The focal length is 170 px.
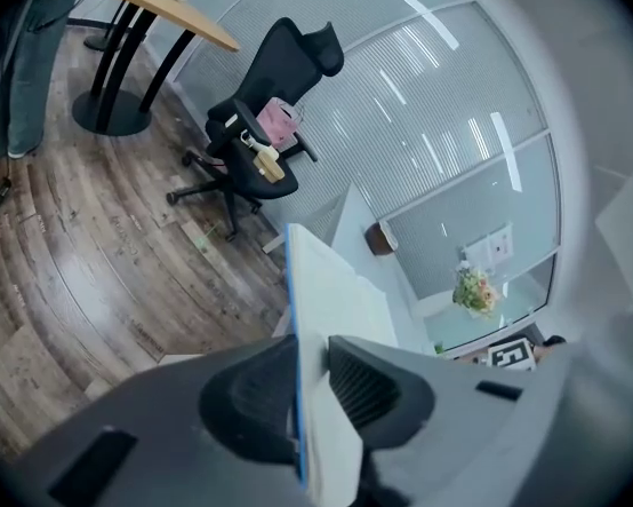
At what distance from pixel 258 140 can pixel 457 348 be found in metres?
2.653

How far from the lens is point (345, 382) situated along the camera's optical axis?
0.086 m

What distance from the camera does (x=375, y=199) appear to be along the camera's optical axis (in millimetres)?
1115

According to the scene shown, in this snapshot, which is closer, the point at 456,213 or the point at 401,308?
the point at 401,308

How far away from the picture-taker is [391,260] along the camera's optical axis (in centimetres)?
74.0

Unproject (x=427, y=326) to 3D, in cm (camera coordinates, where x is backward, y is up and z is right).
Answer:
(-162.4, -80.8, 122.1)

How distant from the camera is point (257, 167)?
2.419 ft

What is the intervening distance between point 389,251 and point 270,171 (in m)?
0.657

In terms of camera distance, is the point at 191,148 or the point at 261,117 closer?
the point at 261,117

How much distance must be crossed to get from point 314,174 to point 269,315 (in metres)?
0.958

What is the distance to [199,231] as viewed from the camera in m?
0.820

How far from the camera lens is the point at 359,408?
7.2 centimetres

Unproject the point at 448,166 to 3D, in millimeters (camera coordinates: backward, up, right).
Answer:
(-886, 561, 860)

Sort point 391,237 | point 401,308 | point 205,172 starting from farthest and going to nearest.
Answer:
1. point 205,172
2. point 401,308
3. point 391,237

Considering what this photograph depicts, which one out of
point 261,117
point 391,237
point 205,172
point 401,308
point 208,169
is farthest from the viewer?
point 205,172

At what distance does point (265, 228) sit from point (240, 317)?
708 mm

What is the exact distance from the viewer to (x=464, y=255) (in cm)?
112.1

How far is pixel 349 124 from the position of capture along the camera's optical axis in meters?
0.909

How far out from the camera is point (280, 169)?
0.824 meters

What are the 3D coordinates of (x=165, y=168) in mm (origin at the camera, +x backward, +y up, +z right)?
(-748, 494, -888)

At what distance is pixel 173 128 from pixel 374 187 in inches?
59.90

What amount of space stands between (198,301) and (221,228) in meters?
0.460

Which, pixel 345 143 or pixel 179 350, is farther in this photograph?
pixel 345 143
